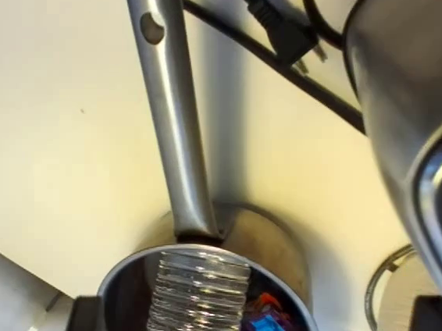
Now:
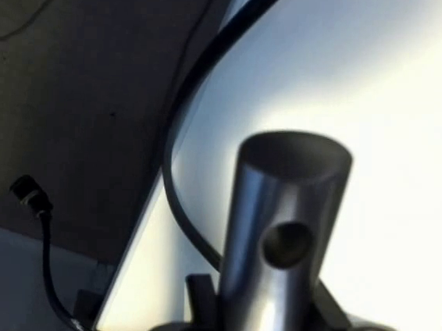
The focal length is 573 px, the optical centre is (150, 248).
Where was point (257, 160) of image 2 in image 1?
moved
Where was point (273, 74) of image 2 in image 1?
out of view
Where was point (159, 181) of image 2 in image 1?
out of view
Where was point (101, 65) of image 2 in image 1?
out of view
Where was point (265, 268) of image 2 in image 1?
moved
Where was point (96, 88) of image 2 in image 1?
out of view
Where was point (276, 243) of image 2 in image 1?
moved
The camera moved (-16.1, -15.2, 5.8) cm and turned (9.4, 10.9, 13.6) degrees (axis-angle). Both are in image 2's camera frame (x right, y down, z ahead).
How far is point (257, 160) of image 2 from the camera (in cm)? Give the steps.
Match in image 1: it moved, so can't triangulate
Depth ≈ 12.5 cm
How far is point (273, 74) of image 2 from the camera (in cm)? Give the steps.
Match in image 1: out of view, so can't triangulate
Depth ≈ 23.7 cm
